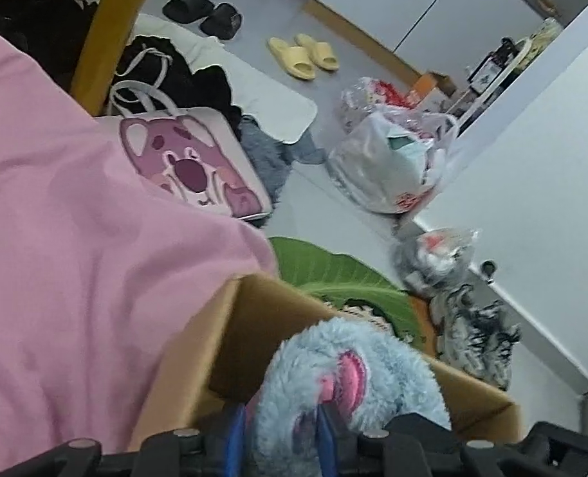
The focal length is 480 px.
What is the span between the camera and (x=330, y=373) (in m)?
0.144

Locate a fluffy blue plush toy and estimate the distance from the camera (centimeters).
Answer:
[343, 365], 14.7 centimeters

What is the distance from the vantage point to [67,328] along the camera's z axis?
0.219 metres

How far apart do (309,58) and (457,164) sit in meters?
0.817

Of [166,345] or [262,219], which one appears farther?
[262,219]

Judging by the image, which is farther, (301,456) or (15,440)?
(15,440)

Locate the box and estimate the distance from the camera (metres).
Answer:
[240,333], 0.204 metres

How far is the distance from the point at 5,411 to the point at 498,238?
1255 millimetres

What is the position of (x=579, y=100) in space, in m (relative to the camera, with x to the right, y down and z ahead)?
(0.663, -0.343, 0.948)

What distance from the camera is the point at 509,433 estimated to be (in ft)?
0.650

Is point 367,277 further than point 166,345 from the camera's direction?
Yes

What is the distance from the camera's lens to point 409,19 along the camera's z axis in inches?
80.10

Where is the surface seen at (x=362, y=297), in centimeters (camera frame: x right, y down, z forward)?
(15.5, 13.1, 107.0)

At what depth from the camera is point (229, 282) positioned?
0.585 feet

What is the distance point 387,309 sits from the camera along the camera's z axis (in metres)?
1.087

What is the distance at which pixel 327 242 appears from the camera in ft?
3.740

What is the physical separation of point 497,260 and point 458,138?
1.201 ft

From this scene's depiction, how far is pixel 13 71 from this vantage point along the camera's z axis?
0.294 metres

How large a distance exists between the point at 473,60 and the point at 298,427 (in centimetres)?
225.9
